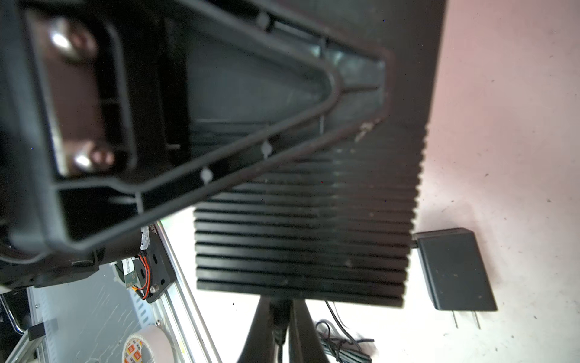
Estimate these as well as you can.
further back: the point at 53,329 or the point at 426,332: point at 53,329
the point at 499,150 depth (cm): 15.3
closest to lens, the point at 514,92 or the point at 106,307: point at 514,92
